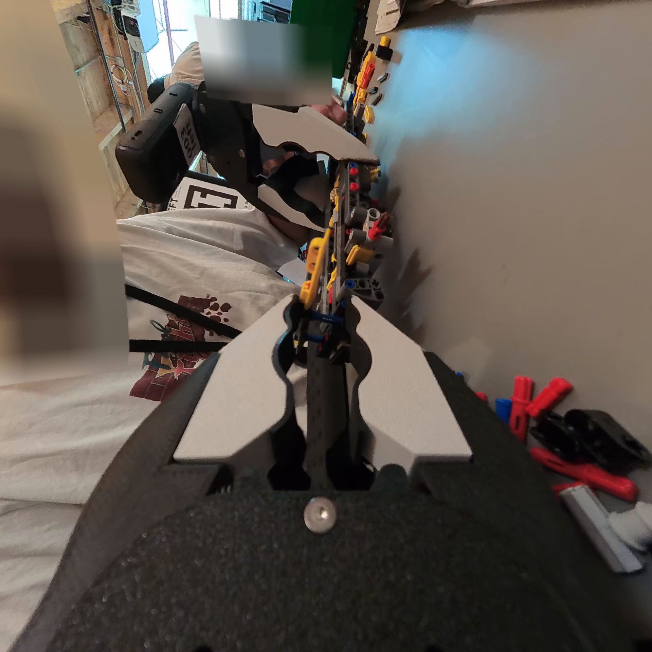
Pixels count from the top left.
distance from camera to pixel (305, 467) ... 27.9 cm.
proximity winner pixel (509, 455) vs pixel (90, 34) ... Pixel (509, 455).
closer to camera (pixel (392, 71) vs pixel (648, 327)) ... Pixel (648, 327).
